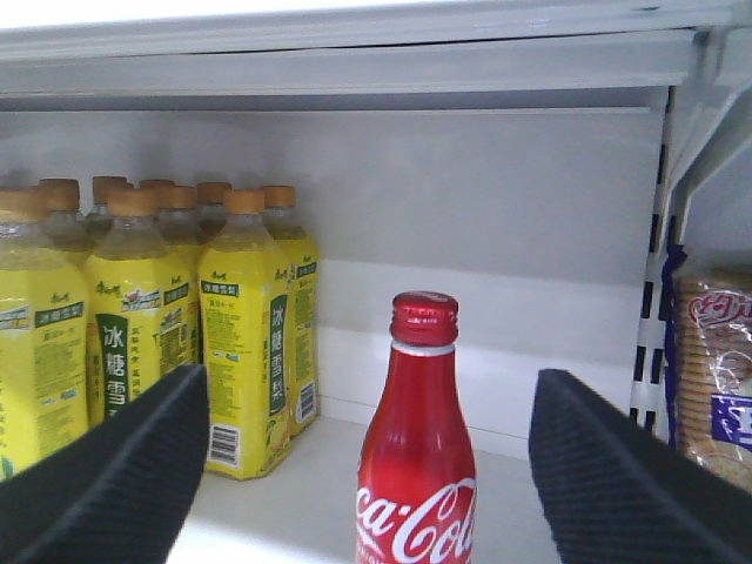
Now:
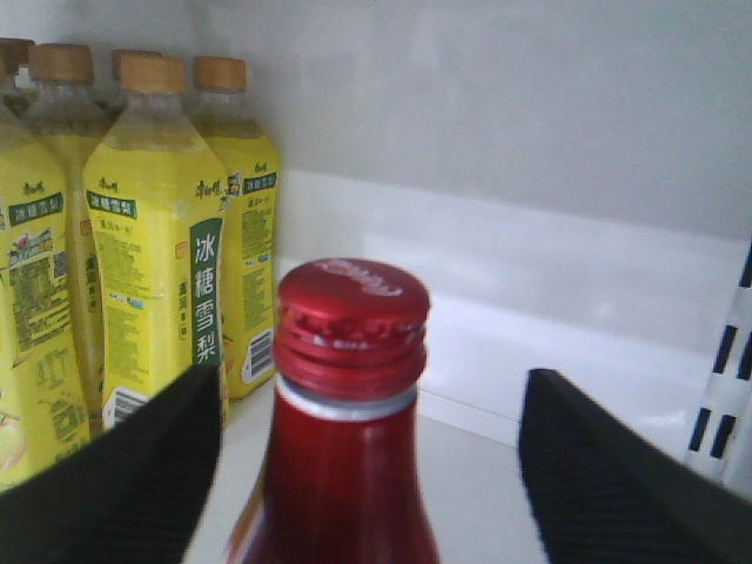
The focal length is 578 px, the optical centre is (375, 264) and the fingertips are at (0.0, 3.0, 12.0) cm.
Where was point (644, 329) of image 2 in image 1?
[586, 354]
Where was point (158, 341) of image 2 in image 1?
[248, 383]
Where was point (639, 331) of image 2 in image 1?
[583, 356]
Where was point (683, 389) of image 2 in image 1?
[617, 395]
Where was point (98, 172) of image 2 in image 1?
[211, 267]
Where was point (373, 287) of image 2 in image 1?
[433, 298]
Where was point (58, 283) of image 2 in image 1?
[182, 346]
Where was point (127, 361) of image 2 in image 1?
[224, 402]
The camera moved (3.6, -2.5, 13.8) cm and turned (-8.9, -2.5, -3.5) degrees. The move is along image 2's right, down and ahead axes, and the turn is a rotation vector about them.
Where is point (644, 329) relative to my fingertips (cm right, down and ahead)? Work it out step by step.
Match in image 1: (586, 354)
Lens distortion: small
Corrected for the turn = (586, 354) rotated by (8.9, 2.5, 3.5) degrees = (609, 278)
Shift in y = 278 - 329 = -51 px
Pixels from centre = 278 - 264 = 14 px
Depth = (focal length · move down - pixels from centre · move ahead) / shift = (578 · (-2.5) - 14 · 13.8) / (-51) = (-1445 - 193.2) / (-51) = -1638.2 / (-51) = 32.1 cm
Right of the camera = (x - centre x) · depth / focal length = (644 - 375) · 32.1 / 578 = 14.9 cm
Down from the camera = (y - centre y) · depth / focal length = (329 - 264) · 32.1 / 578 = 3.6 cm
Offset = (right, down, depth) - fingertips = (14.9, 3.6, 32.1) - (0.0, 3.0, 12.0) = (14.9, 0.6, 20.1) cm
If I closed now, would that point be between the fingertips? no
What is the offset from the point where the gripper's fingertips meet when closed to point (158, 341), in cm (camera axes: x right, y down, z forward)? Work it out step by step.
Match in image 1: (248, 383)
Lens distortion: small
Corrected for the turn = (248, 383) rotated by (8.9, 2.5, 3.5) degrees = (272, 284)
Shift in x = 272 - 158 = 114 px
Pixels from centre = 272 - 375 = -103 px
Depth = (focal length · move right - pixels from centre · move ahead) / shift = (578 · 3.6 - (-103) · 13.8) / 114 = (2080.8 - (-1421.4)) / 114 = 3502.2 / 114 = 30.7 cm
Right of the camera ≈ -11.4 cm
Down from the camera ≈ 4.0 cm
Offset = (right, down, depth) - fingertips = (-11.4, 4.0, 30.7) - (0.0, 3.0, 12.0) = (-11.4, 1.0, 18.7) cm
If I closed now, would that point be between the fingertips? no
